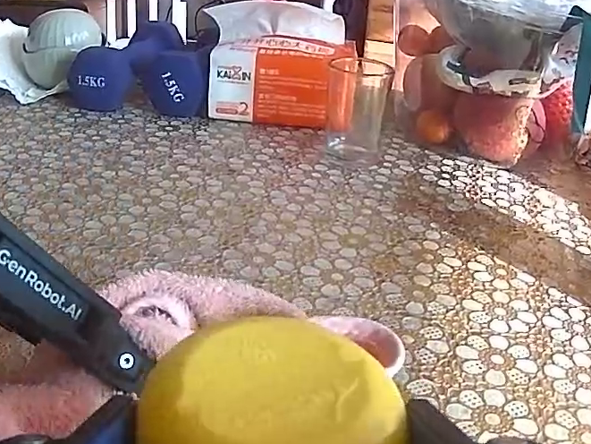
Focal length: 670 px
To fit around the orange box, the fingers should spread 10.5 centimetres.
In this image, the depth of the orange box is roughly 57.7 centimetres.
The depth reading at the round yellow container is 10.8 centimetres.
